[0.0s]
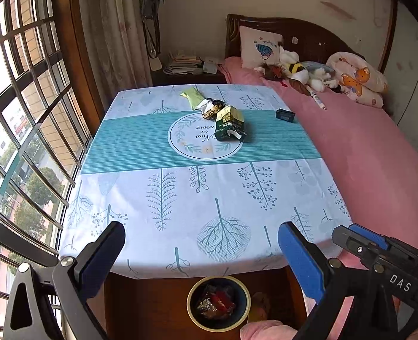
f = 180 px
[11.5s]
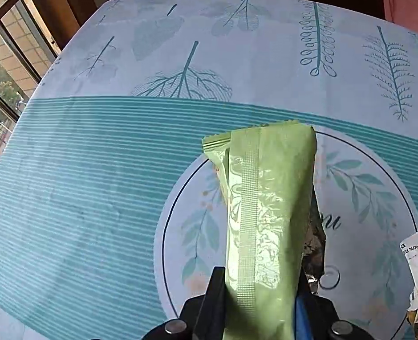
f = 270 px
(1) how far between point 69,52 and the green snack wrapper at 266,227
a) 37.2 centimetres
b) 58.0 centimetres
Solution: a)
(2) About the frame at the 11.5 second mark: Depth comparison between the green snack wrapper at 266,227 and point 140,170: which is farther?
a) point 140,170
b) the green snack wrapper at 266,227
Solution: a)
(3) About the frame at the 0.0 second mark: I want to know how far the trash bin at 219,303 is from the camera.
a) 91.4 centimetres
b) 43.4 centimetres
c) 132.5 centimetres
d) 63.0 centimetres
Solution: d)
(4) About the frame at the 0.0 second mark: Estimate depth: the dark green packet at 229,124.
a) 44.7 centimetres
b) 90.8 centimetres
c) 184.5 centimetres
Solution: a)
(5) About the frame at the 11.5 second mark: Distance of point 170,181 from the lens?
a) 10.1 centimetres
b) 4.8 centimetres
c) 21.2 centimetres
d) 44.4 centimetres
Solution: c)
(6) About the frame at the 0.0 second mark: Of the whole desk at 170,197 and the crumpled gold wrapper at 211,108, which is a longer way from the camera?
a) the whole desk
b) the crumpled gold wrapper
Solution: b)
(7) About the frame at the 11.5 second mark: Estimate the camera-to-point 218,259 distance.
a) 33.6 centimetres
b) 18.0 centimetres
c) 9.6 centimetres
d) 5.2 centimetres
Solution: b)
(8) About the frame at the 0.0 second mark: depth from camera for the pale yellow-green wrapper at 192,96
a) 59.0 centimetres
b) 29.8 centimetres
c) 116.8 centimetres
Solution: a)
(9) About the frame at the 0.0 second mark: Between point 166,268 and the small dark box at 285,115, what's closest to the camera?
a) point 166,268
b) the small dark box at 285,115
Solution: a)
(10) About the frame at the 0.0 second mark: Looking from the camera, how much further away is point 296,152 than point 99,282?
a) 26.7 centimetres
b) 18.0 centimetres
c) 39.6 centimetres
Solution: c)
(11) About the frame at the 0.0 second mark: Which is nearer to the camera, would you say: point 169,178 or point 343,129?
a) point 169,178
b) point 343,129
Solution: a)
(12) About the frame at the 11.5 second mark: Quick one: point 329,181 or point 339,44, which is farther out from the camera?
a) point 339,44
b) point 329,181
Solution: a)
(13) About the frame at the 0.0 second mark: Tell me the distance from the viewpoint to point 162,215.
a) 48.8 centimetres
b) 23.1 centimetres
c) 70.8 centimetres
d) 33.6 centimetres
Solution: d)
